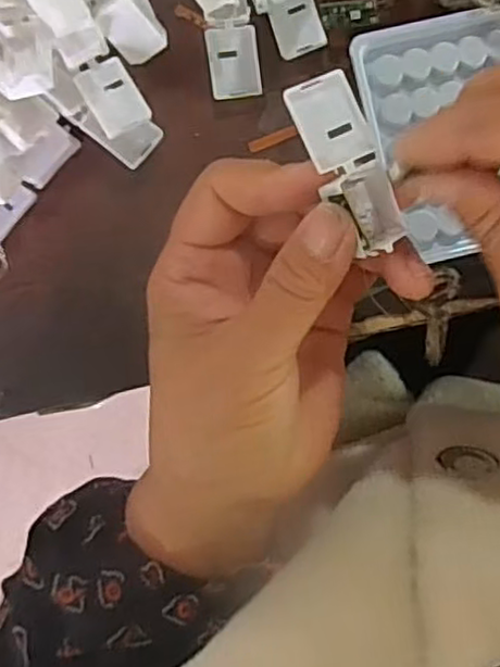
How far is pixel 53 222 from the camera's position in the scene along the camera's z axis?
0.304m

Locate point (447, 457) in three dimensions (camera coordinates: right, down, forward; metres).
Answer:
(0.081, 0.049, 0.298)

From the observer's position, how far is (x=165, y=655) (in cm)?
25.4

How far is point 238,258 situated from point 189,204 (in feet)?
0.081

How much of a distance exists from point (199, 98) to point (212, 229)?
0.262ft

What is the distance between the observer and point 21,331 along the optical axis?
312 millimetres

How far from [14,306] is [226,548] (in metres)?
0.130

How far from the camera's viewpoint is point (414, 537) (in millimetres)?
261

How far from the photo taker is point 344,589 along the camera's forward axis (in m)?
0.252

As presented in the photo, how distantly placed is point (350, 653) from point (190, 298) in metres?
0.121

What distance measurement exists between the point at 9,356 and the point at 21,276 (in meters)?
0.034

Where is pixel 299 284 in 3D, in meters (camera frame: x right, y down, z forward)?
(0.015, -0.016, 0.218)

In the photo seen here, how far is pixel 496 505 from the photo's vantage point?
10.28 inches

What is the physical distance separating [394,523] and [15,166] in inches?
7.74

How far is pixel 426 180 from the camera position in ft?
0.668

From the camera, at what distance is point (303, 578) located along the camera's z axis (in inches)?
10.30

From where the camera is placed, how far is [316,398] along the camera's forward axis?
26.1 centimetres

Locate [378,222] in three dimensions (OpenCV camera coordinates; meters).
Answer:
(0.042, -0.036, 0.227)
